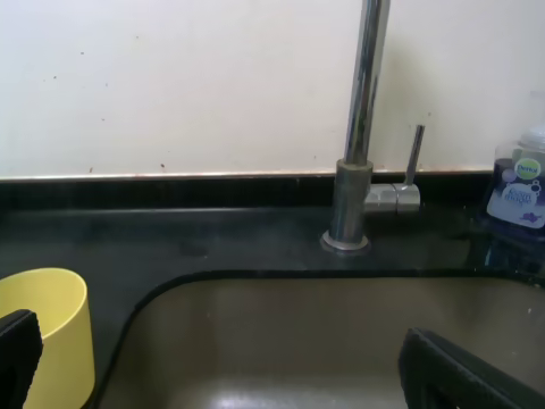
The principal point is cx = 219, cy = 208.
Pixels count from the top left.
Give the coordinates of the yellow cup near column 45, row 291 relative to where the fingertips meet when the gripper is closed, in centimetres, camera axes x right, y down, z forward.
(-12.3, 2.4, 16.3)
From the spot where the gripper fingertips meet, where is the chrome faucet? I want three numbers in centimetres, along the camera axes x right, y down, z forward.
(14.2, -4.5, 28.1)
